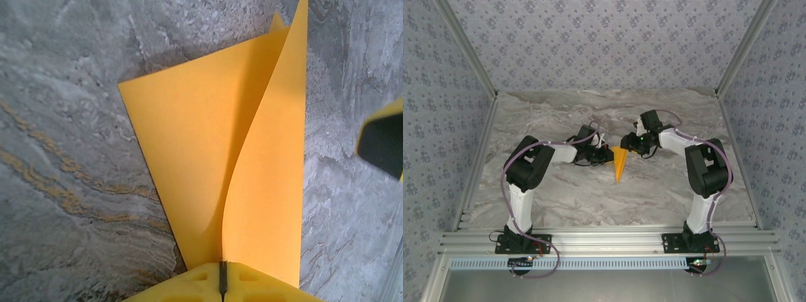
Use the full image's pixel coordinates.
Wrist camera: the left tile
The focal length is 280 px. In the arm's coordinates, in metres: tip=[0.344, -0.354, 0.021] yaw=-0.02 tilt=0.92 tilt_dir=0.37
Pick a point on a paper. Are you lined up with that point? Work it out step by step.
Paper: pixel (222, 159)
Going straight down, the gripper lands at: (207, 273)
Error right in the image ≈ 0.001 m
Error up in the image ≈ 0.040 m
Image right, in the arm's axes = (cos(yaw), sin(yaw)) = (cos(-0.02), sin(-0.02)) = (1.000, -0.020)
Image up, in the arm's axes = (-sin(yaw), cos(yaw)) = (0.020, 1.000)
Move = error right × image right + error up × image up = 0.001 × (1.000, -0.020) + 0.040 × (0.020, 1.000) = (0.002, 0.040) m
Goal = tip + move = (0.344, -0.354) + (0.002, 0.040) = (0.346, -0.314) m
Length of the move = √(0.002² + 0.040²) = 0.040 m
Lined up (within 0.02 m)? 0.040 ≥ 0.02, so no
